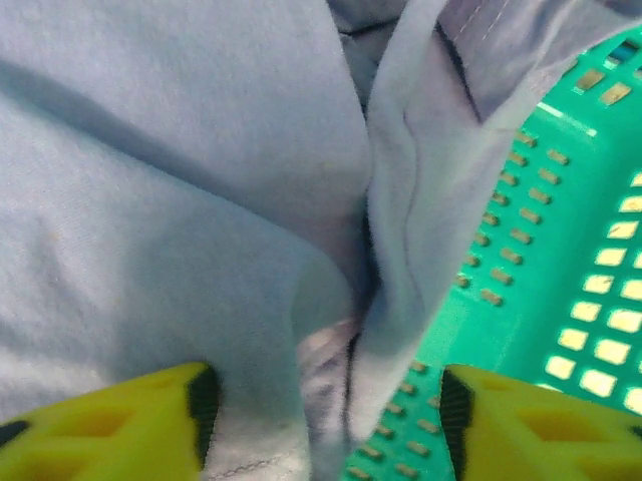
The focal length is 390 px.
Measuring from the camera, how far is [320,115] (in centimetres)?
9.3

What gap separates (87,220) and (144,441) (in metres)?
0.05

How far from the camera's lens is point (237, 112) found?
8.9cm

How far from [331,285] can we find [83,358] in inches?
2.27

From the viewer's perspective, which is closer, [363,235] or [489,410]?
[489,410]

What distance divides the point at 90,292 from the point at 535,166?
15.6 cm

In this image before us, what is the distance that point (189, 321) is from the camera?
84 mm

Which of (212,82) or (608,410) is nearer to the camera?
(608,410)

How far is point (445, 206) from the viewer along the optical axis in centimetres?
11.8

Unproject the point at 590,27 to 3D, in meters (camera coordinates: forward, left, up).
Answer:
(0.100, -0.070, 0.055)

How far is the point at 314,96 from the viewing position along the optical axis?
93 mm

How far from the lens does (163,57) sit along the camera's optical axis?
0.09m

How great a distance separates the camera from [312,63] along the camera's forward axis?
3.68 inches

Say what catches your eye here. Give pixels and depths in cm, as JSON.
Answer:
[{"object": "basket wall", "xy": [563, 291], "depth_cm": 14.2}, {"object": "t-shirt", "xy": [181, 191], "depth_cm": 8.3}]

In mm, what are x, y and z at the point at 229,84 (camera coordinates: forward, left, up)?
(88, 21, 35)

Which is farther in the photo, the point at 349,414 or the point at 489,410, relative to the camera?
the point at 349,414

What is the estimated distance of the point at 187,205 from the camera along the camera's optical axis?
8.3cm

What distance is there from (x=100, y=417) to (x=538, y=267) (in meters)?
0.15
